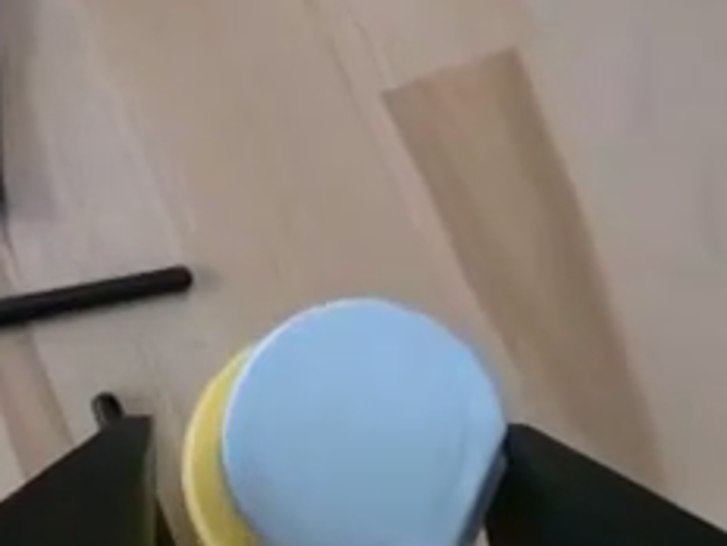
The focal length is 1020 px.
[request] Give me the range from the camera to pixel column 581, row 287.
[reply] 214 millimetres
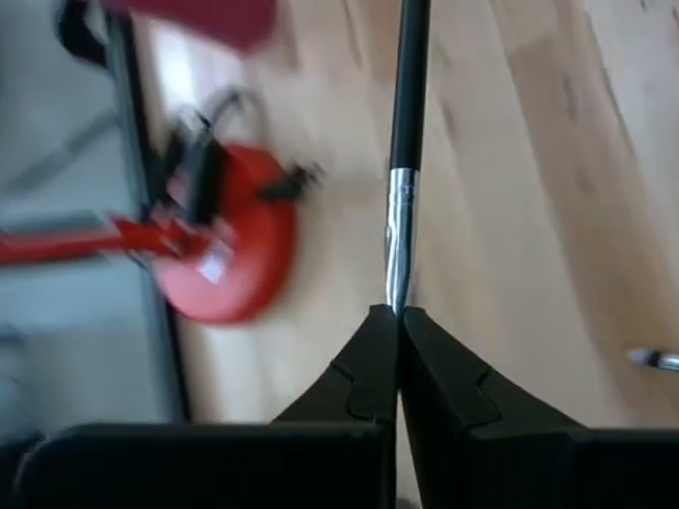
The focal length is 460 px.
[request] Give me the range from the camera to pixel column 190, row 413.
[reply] 406 millimetres
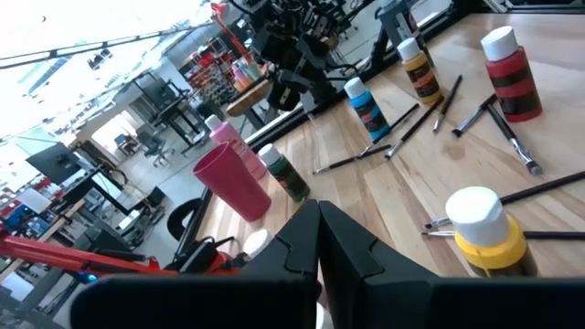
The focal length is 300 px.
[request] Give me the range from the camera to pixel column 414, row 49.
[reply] 435 millimetres
